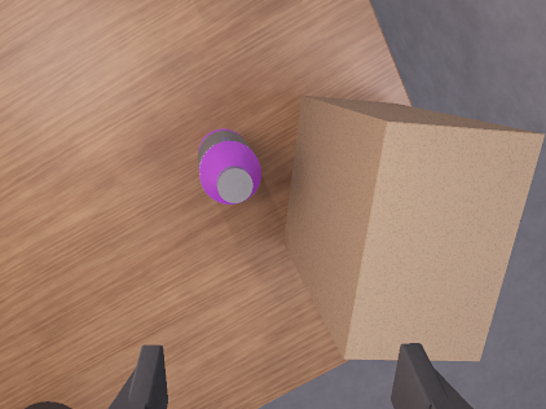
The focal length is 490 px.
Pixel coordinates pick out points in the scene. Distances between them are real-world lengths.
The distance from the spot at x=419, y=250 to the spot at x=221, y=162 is 7 inches.
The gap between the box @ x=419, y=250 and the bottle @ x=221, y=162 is 2 inches.
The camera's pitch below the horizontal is 71°.
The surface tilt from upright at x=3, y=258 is 90°.
